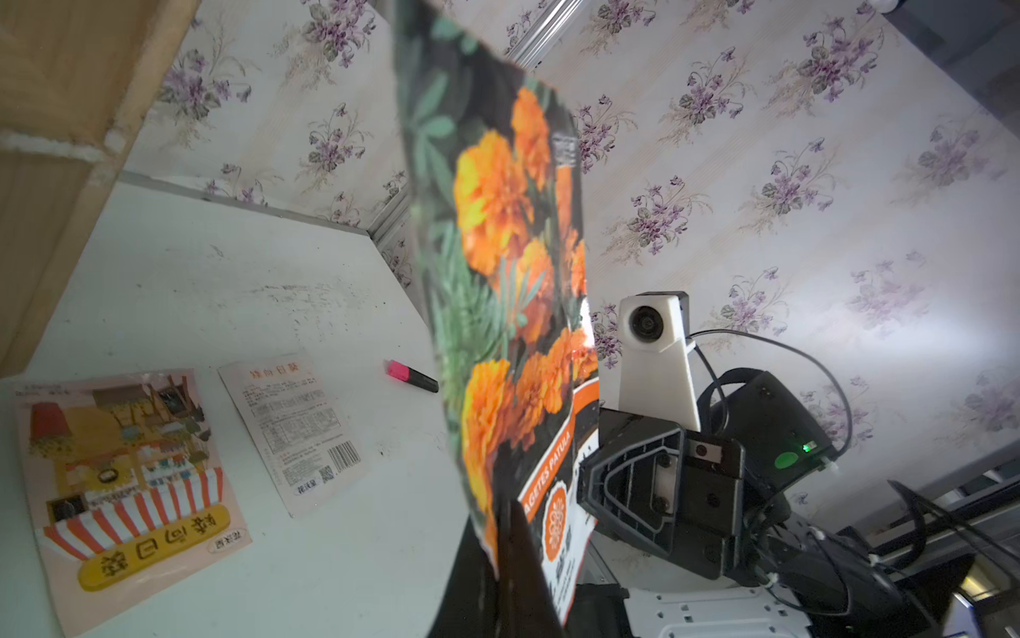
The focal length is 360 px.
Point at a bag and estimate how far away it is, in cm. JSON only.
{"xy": [507, 249], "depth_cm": 7.9}
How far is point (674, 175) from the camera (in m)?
0.69
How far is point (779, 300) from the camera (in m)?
0.65
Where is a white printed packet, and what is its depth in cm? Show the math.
Pixel: (297, 431)
Edge pixels: (264, 359), (332, 494)
Span in pixels = √((332 − 264)² + (494 − 359)²) = 151 px
Real span ≈ 17.4 cm
Distance = focal length × real span ÷ span in pixels = 360 × 17.4 ÷ 151 = 41.5 cm
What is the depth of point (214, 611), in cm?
27.6
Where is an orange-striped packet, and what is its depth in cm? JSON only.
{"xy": [127, 469], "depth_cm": 28.7}
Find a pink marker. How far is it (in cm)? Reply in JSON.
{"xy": [411, 375], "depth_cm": 61.2}
